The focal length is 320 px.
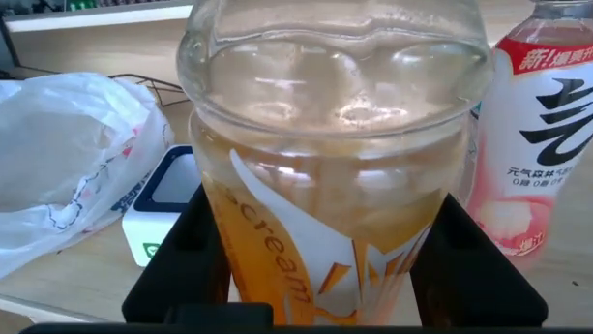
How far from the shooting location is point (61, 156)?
1.561 ft

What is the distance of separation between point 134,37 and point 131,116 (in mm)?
350

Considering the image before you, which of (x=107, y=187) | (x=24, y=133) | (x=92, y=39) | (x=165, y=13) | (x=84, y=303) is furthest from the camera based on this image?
(x=92, y=39)

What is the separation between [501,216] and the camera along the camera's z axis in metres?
0.223

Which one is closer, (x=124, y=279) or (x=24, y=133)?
(x=124, y=279)

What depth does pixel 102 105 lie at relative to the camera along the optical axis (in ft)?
1.469

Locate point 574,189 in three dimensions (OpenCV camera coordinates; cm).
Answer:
(26.5, 2.1, 30.1)

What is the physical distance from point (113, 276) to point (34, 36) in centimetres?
79.0

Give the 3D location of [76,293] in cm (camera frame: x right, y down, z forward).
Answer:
(-18.6, 10.8, 26.3)

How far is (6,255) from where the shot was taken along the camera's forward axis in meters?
0.272

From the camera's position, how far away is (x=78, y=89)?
0.437 metres

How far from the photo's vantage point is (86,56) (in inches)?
29.48

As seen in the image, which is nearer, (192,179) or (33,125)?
(192,179)

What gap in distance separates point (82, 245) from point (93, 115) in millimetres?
230

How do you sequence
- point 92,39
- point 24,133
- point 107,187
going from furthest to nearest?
point 92,39
point 24,133
point 107,187

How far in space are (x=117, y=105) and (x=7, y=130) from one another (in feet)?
0.479

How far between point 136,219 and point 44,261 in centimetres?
15.3

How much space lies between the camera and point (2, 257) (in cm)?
27.2

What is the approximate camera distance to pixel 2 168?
0.430 meters

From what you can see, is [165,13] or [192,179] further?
[165,13]

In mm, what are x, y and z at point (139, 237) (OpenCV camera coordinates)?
(-114, 52, 228)

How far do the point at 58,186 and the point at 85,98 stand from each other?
0.128 meters

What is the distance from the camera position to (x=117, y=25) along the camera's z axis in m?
0.678
